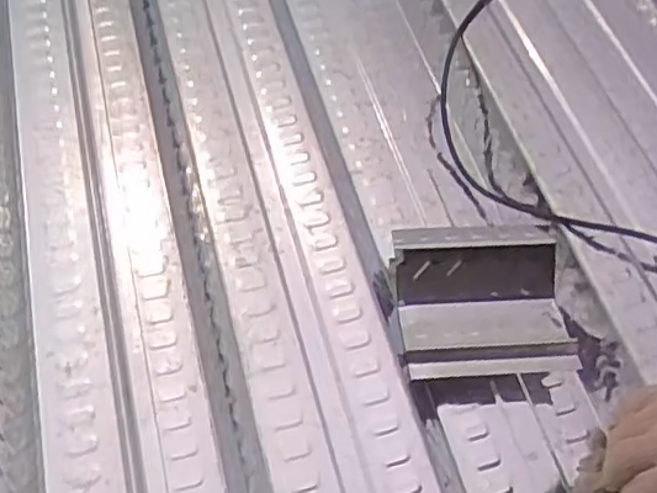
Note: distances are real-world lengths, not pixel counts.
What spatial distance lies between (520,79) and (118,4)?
479mm

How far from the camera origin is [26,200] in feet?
2.374

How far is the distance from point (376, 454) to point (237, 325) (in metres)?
0.159

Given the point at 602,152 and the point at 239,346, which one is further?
the point at 602,152

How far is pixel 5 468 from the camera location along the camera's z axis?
0.575 m

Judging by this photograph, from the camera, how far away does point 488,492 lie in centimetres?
60.7

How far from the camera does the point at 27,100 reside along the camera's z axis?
0.800 meters

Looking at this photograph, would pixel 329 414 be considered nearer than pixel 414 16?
Yes

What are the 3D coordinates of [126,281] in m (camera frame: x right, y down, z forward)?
(-0.189, 0.033, 0.692)

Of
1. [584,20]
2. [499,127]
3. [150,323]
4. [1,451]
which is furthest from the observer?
[584,20]

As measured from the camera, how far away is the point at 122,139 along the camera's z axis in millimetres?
773

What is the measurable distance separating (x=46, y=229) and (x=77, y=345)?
126 mm

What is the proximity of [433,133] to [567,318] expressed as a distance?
0.253 metres

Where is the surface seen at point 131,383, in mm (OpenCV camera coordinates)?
(-171, 120, 643)

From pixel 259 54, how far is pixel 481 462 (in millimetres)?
447

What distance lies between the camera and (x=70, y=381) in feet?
2.111

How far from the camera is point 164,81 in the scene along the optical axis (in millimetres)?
800

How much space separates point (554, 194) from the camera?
712mm

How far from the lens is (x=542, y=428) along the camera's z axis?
0.642 m

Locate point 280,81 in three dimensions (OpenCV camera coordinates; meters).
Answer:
(-0.048, -0.164, 0.728)

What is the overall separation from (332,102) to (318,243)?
0.207 meters

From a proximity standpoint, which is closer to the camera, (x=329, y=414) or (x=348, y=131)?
(x=329, y=414)

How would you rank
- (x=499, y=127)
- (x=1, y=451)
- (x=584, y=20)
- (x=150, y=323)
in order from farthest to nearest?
(x=584, y=20)
(x=499, y=127)
(x=150, y=323)
(x=1, y=451)
